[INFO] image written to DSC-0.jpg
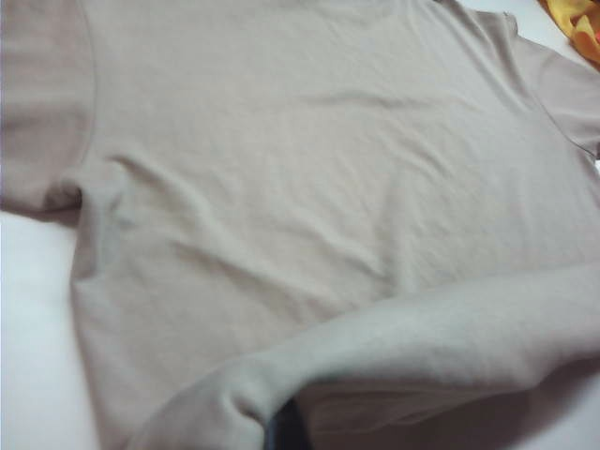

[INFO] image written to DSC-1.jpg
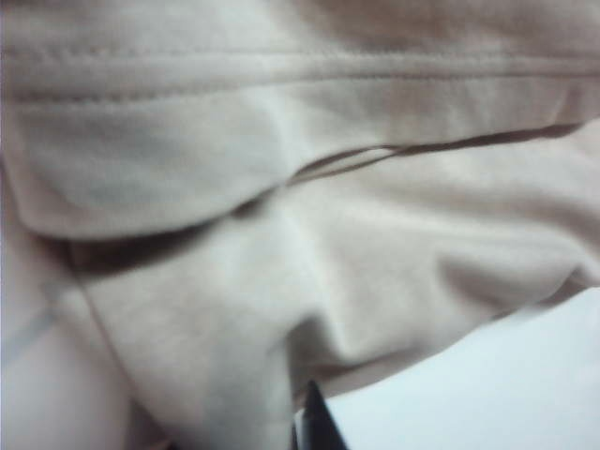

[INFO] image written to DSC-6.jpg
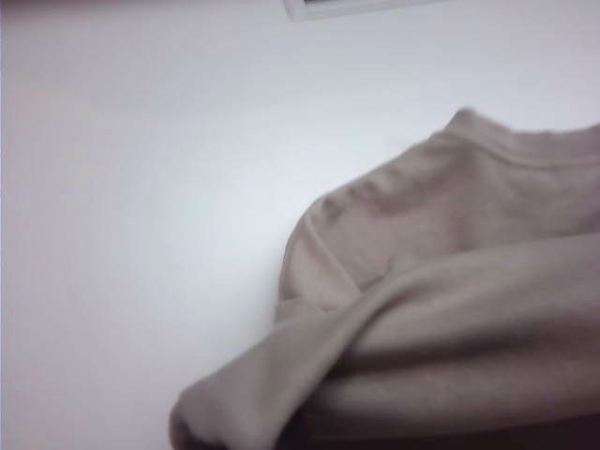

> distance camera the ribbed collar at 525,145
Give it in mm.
261
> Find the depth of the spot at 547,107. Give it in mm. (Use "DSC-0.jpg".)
506
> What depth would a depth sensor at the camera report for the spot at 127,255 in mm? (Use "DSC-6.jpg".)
221
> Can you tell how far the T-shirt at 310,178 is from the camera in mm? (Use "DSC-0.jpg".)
304
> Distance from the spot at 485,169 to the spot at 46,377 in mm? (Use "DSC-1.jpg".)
131
